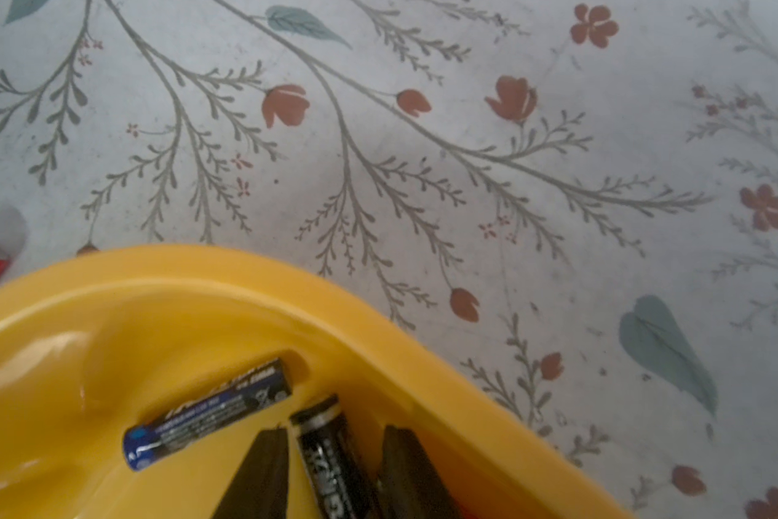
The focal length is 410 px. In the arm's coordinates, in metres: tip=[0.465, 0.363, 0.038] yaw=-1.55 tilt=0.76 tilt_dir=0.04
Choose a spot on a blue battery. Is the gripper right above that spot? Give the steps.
Blue battery: pixel (209, 414)
Going straight down, the gripper lands at: (336, 449)
Error right in the image ~ -0.033 m
Error up in the image ~ 0.007 m
Image right, in the arm's axes = (cos(yaw), sin(yaw)) = (cos(-1.55), sin(-1.55)) = (0.021, -1.000)
Image up, in the arm's axes = (-sin(yaw), cos(yaw)) = (1.000, 0.021)
Move = error right * image right + error up * image up = -0.033 * (0.021, -1.000) + 0.007 * (1.000, 0.021) = (0.006, 0.033) m
Target = tip + move = (0.465, 0.363) + (0.006, 0.033) = (0.471, 0.396) m
Length of the move = sqrt(0.006**2 + 0.033**2) = 0.034 m
Lined up (within 0.02 m)? 0.034 >= 0.02, so no
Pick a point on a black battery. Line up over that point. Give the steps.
Black battery: pixel (329, 473)
Going straight down, the gripper lands at: (336, 449)
Error right in the image ~ -0.001 m
Error up in the image ~ -0.005 m
Image right, in the arm's axes = (cos(yaw), sin(yaw)) = (cos(-1.55), sin(-1.55)) = (0.021, -1.000)
Image up, in the arm's axes = (-sin(yaw), cos(yaw)) = (1.000, 0.021)
Move = error right * image right + error up * image up = -0.001 * (0.021, -1.000) + (-0.005) * (1.000, 0.021) = (-0.005, 0.001) m
Target = tip + move = (0.465, 0.363) + (-0.005, 0.001) = (0.460, 0.364) m
Length of the move = sqrt((-0.005)**2 + 0.001**2) = 0.005 m
Lined up before moving (within 0.02 m)? 0.005 < 0.02, so yes
